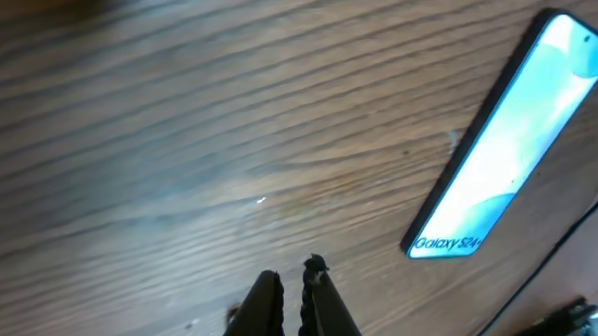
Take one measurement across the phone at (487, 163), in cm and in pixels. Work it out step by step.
True size ≈ 15.6 cm
Opposite edges: (423, 257), (584, 23)
Apparent size = sqrt((584 - 423)^2 + (257 - 23)^2) = 284 px
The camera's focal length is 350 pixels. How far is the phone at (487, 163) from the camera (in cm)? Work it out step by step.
Depth = focal length * true size / apparent size = 350 * 15.6 / 284 = 19.2 cm
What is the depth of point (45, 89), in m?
0.104
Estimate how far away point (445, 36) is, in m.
0.155
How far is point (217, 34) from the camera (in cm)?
11.6
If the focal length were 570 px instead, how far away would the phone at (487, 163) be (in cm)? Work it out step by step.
Depth = focal length * true size / apparent size = 570 * 15.6 / 284 = 31.3 cm
